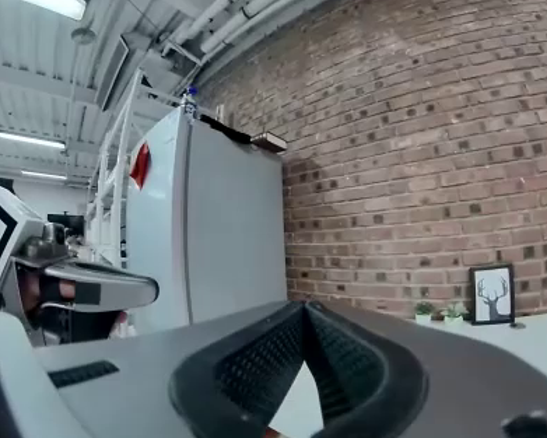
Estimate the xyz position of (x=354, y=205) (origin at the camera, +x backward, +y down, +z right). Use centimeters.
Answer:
(-84.8, -5.6, 34.0)

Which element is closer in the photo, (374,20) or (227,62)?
(374,20)

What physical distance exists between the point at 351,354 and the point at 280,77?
4.608 feet

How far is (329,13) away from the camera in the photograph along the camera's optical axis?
2.974 feet

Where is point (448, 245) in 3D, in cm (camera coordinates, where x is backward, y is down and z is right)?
(-60.6, 10.9, 61.4)

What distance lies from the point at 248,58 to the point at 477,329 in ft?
6.642

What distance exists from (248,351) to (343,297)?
915mm

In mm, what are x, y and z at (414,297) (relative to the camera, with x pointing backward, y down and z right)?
(-682, 311, 524)

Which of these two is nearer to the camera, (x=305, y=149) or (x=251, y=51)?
(x=305, y=149)

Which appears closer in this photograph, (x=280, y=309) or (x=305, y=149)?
(x=280, y=309)

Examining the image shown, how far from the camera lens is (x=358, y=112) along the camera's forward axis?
825 mm

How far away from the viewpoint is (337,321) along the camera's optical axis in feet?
0.278

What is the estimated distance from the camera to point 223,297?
0.721 metres

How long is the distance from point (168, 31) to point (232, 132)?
1.733 metres

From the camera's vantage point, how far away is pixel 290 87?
1086mm

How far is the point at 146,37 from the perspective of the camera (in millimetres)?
1396

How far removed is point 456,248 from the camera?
58.6 cm

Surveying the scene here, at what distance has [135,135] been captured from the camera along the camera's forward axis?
1403 mm

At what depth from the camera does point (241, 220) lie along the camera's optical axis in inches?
31.88

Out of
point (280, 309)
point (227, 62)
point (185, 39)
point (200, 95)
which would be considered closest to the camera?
point (280, 309)

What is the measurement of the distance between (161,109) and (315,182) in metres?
1.030

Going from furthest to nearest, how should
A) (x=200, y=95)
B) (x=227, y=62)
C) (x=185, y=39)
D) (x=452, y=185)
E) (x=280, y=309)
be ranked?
(x=200, y=95) > (x=227, y=62) > (x=185, y=39) > (x=452, y=185) > (x=280, y=309)

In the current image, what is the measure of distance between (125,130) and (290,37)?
3.739ft
